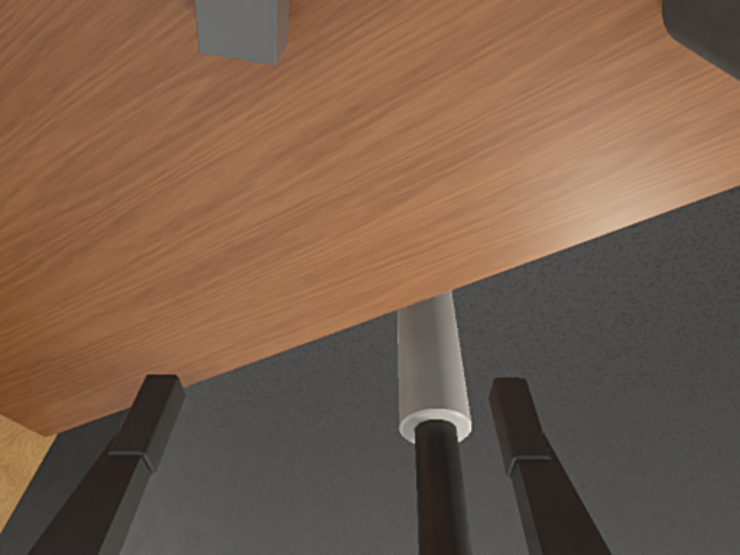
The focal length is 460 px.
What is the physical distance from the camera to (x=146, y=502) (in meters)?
2.349

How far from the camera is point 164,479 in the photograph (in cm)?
216.1

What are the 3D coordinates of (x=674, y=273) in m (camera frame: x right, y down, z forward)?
(0.810, -0.010, 1.227)

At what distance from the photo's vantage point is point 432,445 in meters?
0.534

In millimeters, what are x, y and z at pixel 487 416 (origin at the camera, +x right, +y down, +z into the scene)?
(441, 522, 1722)

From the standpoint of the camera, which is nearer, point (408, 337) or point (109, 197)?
point (109, 197)

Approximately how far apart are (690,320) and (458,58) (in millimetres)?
1387

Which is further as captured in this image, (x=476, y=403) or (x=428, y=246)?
(x=476, y=403)

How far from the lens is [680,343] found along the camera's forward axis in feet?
4.635

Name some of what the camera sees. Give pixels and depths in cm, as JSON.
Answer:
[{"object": "block", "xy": [243, 29], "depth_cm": 25.4}]

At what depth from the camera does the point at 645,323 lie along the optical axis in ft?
4.452

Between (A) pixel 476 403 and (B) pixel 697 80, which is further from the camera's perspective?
(A) pixel 476 403

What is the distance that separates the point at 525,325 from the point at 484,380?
0.291 metres

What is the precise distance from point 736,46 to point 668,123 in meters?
0.114

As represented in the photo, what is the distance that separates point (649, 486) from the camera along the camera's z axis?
2.069 m

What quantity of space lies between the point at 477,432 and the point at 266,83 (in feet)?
5.679

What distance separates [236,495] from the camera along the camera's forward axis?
2.258 meters

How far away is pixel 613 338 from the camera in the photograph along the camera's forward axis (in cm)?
140.8
